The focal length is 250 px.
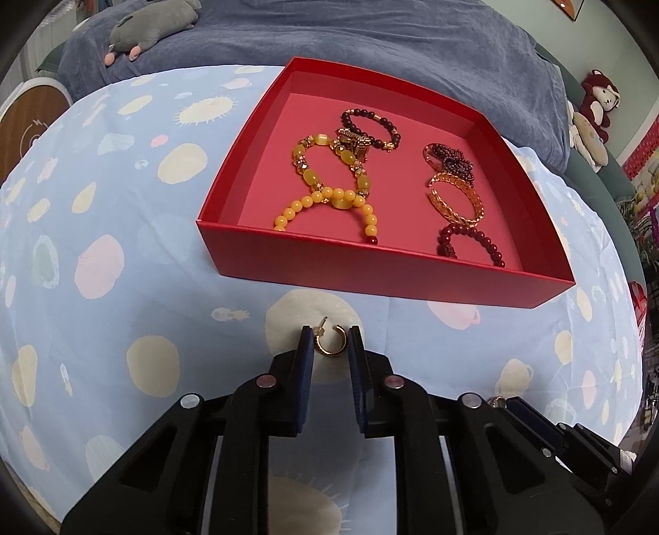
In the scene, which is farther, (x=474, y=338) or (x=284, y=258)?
(x=474, y=338)

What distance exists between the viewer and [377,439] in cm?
10.6

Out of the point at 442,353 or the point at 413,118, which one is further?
the point at 413,118

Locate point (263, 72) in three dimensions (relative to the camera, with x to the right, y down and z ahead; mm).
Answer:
(-95, -280, 275)

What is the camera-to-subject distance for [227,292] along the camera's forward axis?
12.8 cm

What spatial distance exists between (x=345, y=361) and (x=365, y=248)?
6.1 cm

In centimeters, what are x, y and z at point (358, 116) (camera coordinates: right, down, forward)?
(3.1, -16.4, 23.8)

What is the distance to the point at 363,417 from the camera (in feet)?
0.222

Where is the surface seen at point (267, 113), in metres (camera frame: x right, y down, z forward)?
(-0.049, -0.120, 0.168)

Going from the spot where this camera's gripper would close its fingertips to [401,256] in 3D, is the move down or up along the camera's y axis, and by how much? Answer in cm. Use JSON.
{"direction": "up", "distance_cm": 3.9}

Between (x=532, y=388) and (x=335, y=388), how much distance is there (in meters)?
0.155

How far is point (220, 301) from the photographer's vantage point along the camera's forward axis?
125 millimetres

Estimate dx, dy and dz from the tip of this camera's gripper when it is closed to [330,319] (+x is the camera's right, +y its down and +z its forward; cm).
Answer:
(0.0, -0.7, 0.2)

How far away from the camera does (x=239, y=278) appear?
13.3 cm

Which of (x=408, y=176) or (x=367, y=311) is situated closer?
(x=367, y=311)

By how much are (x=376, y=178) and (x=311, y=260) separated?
0.380 feet

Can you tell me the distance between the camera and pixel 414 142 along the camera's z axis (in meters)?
0.235

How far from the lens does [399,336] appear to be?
0.134 m

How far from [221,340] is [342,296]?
6.9 centimetres

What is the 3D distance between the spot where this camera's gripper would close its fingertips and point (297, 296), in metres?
0.026

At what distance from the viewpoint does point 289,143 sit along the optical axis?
0.635ft

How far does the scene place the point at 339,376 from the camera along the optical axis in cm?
11.9

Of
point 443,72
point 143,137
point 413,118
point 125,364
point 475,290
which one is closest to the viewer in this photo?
point 125,364

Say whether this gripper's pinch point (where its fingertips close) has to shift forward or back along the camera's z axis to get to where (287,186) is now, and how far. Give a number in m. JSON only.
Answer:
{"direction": "forward", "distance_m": 0.039}

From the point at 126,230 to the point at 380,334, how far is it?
0.178 m

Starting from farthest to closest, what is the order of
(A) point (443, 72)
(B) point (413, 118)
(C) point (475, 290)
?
(A) point (443, 72) → (B) point (413, 118) → (C) point (475, 290)

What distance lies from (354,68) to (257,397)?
29.8 cm
